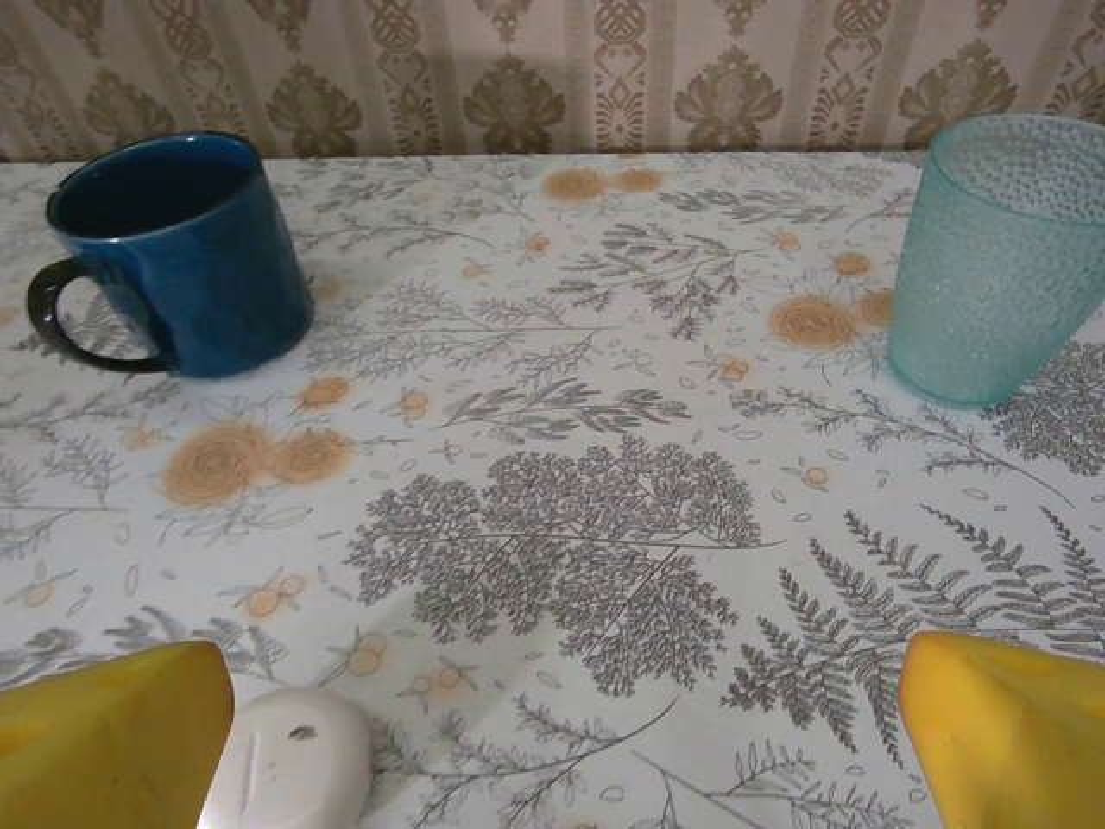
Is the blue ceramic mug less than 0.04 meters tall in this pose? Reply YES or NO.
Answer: NO.
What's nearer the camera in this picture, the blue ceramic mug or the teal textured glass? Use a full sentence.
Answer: Depth-wise, of the blue ceramic mug and the teal textured glass, the nearer is the teal textured glass.
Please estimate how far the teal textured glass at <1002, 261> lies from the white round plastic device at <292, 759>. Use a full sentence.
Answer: A string stretched from the teal textured glass at <1002, 261> to the white round plastic device at <292, 759> would measure 0.274 meters.
